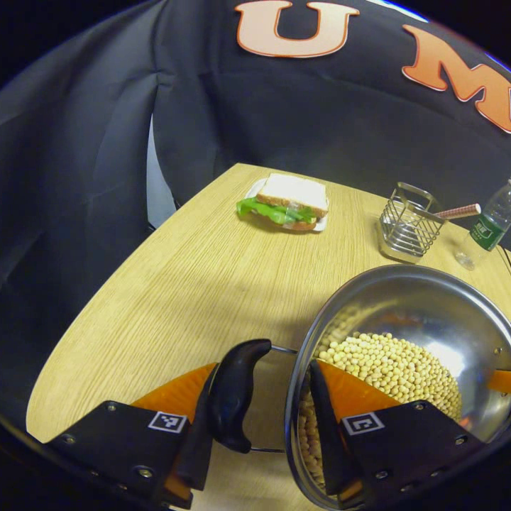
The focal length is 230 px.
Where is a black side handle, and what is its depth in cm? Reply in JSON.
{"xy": [233, 378], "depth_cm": 10.8}
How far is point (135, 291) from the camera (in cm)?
23.4
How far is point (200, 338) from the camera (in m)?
0.202
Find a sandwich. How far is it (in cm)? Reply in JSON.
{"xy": [289, 201], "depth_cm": 30.8}
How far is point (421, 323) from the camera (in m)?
0.191
